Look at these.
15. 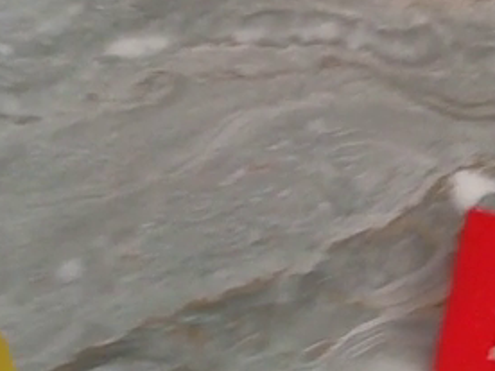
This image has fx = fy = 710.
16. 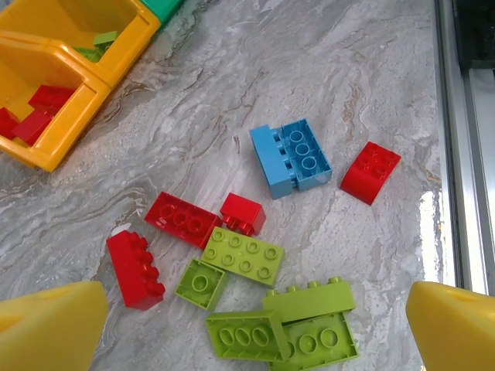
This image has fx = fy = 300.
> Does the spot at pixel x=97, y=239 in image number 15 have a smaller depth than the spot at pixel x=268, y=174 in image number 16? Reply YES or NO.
NO.
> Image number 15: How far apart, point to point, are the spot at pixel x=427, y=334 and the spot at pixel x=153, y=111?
163 mm.
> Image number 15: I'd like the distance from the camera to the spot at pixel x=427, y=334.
282 mm.
